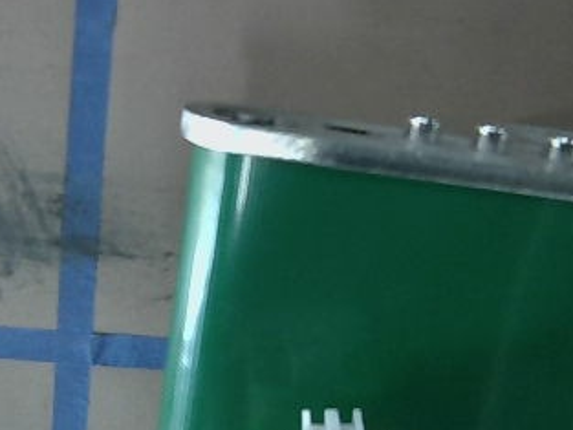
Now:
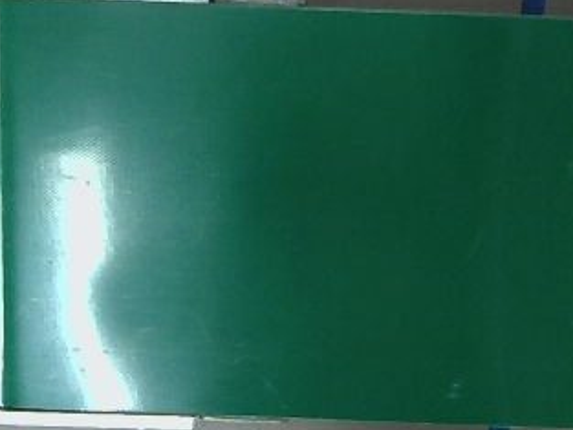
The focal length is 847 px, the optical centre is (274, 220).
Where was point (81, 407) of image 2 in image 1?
out of view
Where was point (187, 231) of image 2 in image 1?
out of view
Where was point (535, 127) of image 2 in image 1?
out of view
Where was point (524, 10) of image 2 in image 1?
out of view
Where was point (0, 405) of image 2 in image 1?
out of view
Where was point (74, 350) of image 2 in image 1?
out of view
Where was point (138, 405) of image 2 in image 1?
out of view
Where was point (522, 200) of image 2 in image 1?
out of view
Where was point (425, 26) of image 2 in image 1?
out of view
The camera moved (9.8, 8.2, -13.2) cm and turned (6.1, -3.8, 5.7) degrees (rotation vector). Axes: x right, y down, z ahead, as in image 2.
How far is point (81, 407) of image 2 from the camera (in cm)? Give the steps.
Same point in image 1: out of view, so can't triangulate
Estimated depth ≈ 31.3 cm
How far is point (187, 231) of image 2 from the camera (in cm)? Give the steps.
Same point in image 1: out of view, so can't triangulate
Estimated depth ≈ 30.6 cm
